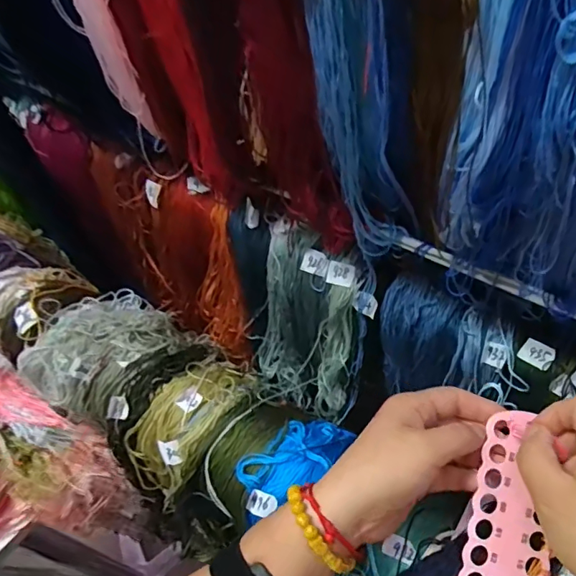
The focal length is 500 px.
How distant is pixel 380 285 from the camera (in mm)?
408

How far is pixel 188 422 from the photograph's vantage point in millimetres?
402

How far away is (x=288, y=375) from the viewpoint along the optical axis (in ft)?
1.828

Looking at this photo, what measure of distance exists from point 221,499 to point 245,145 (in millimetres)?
262

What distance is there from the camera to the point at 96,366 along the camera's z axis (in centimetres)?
45.7

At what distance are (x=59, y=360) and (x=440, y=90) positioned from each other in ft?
1.230

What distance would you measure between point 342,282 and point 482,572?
257mm

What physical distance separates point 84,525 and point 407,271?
1.311ft

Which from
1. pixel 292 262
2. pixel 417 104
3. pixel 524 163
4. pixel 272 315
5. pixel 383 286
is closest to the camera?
pixel 524 163

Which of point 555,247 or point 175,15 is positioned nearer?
point 555,247

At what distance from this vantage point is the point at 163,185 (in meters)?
0.539

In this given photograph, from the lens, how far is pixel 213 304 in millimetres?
566

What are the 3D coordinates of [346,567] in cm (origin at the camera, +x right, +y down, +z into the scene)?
(3.2, 15.8, 25.4)

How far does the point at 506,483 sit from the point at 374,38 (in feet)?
0.840

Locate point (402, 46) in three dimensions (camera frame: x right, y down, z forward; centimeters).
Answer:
(6.1, -11.5, 27.1)

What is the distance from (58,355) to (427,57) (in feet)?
1.239

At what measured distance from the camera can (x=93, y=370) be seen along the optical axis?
0.458 metres

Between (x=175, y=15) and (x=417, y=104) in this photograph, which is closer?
(x=417, y=104)

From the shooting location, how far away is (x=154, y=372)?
1.429 feet

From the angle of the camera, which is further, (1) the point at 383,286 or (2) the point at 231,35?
(1) the point at 383,286

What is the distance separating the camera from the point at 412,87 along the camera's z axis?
0.918 ft

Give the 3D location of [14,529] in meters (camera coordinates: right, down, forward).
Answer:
(-0.239, 0.220, 0.459)

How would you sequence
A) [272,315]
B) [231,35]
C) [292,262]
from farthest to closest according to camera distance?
1. [272,315]
2. [292,262]
3. [231,35]
